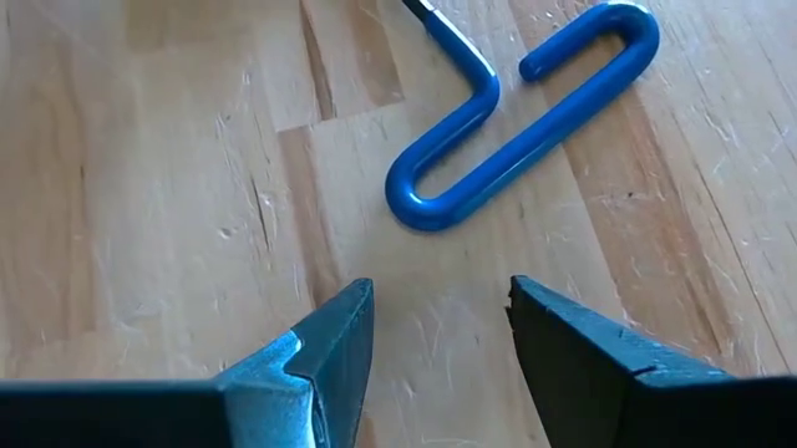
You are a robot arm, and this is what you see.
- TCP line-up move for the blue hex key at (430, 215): 4 mm to the left, 16 mm up.
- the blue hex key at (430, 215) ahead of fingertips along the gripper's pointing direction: 18 mm.
